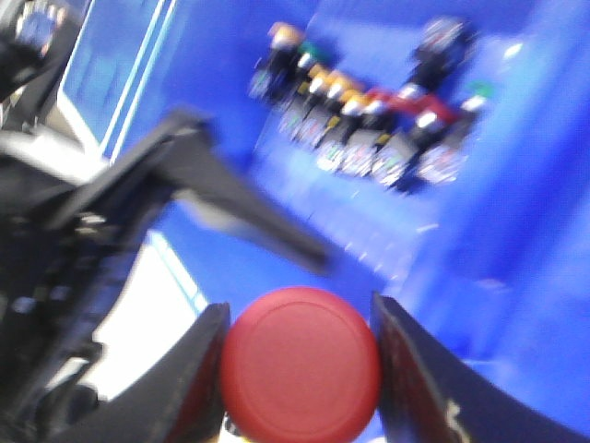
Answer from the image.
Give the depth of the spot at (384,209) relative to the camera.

41.0 centimetres

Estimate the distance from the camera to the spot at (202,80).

52.4 centimetres

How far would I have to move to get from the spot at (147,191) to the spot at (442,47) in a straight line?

28.5 centimetres

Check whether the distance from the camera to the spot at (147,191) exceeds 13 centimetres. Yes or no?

yes

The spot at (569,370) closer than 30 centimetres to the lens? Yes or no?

yes

